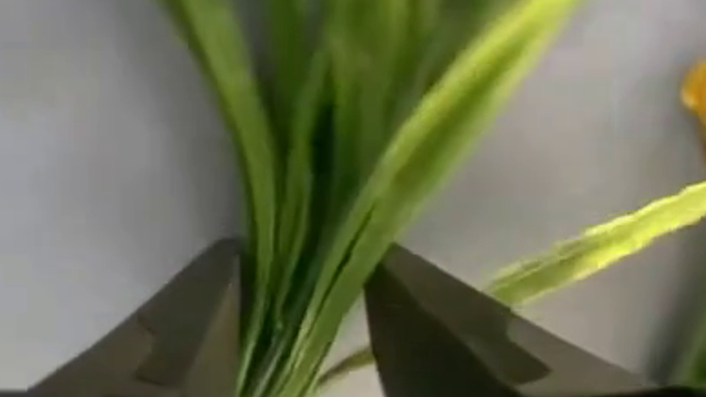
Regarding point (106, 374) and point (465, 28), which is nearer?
point (106, 374)

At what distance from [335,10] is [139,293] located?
63mm

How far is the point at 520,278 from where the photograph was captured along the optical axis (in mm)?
120

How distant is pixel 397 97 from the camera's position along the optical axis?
0.322 feet

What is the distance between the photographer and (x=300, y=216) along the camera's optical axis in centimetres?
10.1

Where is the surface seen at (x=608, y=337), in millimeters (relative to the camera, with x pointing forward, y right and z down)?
(125, 48, 27)

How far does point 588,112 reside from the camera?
12.3 cm

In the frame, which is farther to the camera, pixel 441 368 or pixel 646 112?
pixel 646 112

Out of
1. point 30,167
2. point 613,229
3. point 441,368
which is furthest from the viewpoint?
point 613,229

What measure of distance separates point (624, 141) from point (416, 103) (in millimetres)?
52

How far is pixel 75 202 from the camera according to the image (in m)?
0.104

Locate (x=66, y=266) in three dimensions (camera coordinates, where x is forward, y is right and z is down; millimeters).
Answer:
(105, -53, 13)

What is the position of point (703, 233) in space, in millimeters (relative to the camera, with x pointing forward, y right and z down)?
(124, 65, 6)

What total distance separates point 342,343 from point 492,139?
48mm

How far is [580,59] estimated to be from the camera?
12.1 centimetres

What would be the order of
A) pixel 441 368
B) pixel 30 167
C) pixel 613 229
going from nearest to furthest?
pixel 441 368 < pixel 30 167 < pixel 613 229

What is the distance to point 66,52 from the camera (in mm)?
99

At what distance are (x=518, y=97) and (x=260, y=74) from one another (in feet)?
0.167

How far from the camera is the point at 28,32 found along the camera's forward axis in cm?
9.7

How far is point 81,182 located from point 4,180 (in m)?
0.014

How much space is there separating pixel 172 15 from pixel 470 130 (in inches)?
2.13

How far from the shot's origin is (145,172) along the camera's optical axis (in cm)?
10.6

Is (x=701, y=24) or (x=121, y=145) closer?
(x=121, y=145)
